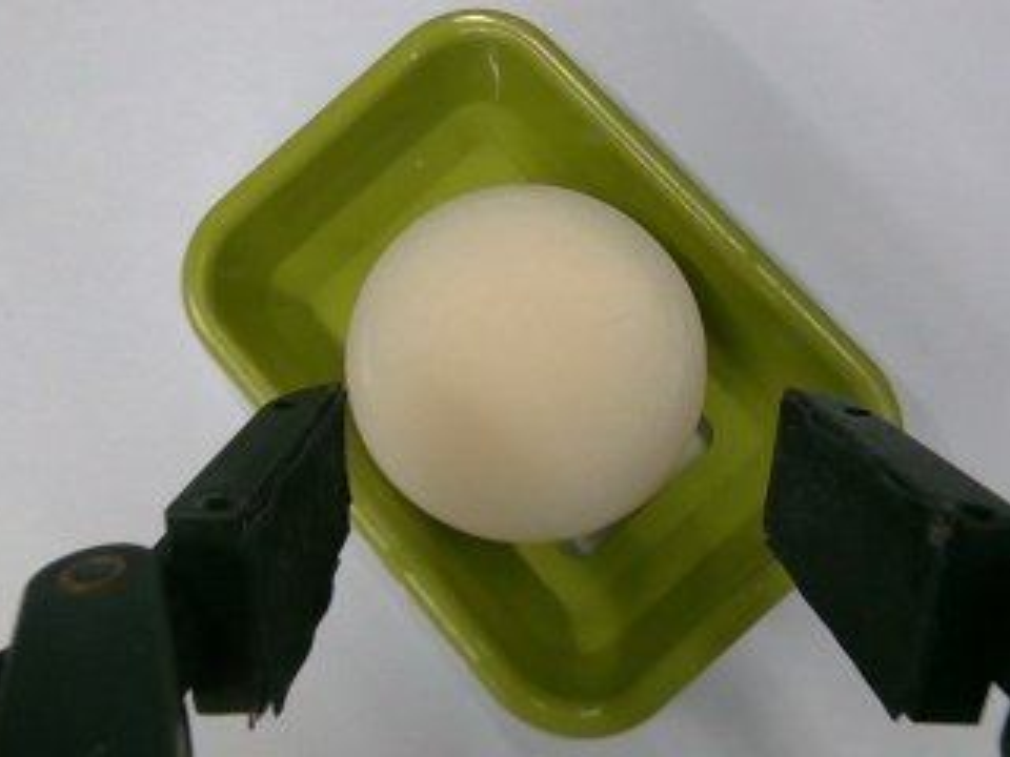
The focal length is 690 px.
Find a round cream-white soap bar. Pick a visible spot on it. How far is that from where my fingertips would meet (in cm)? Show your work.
Where the fingertips would meet: pixel (545, 418), depth ≈ 11.2 cm
Round cream-white soap bar: pixel (528, 351), depth ≈ 11.7 cm
Ahead = object depth - fingertip depth = 11.7 - 11.2 = 0.5 cm
Right of the fingertips ≈ -0.2 cm
Down from the fingertips ≈ -1.1 cm
Straight-line distance = √(ahead² + right² + down²) = √(0.5² + (-0.2)² + (-1.1)²) = 1.2 cm
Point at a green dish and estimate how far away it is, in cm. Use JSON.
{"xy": [588, 635], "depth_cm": 14.3}
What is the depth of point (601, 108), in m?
0.136
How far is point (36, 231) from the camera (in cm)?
17.9
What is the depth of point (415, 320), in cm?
12.0
